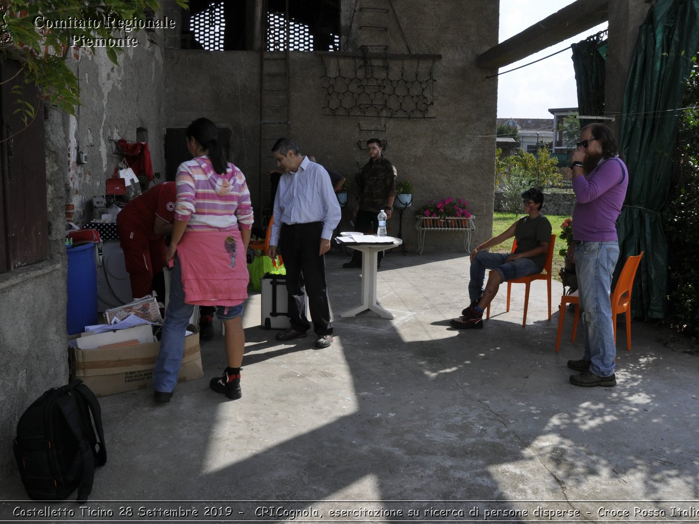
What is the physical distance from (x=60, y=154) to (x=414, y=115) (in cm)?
783

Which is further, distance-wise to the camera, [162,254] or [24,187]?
[162,254]

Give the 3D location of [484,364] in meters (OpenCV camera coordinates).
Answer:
(1.03, 0.78, 4.77)

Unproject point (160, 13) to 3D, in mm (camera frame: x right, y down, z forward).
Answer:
(-2911, -3830, 9760)

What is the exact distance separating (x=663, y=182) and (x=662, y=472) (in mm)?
3088

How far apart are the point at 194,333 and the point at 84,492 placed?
1.61 meters

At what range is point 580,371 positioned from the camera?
4.58 meters

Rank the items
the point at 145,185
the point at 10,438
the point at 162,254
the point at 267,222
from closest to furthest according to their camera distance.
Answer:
the point at 10,438
the point at 162,254
the point at 145,185
the point at 267,222

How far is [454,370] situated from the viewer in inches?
182

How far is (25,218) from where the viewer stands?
3.37 meters

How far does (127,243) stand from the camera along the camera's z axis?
528 centimetres

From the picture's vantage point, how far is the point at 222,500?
2819 mm

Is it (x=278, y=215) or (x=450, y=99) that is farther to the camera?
(x=450, y=99)

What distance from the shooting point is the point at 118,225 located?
17.5ft

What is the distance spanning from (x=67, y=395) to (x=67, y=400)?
3cm

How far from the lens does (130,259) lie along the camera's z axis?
210 inches

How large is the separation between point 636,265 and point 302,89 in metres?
6.99

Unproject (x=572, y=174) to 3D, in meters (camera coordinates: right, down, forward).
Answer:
(1.55, -0.61, 4.32)

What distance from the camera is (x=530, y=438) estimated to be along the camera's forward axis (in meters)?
3.46

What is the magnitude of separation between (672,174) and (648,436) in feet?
9.22

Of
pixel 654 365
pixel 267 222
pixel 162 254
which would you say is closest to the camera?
pixel 654 365

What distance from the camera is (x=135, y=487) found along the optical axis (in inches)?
115
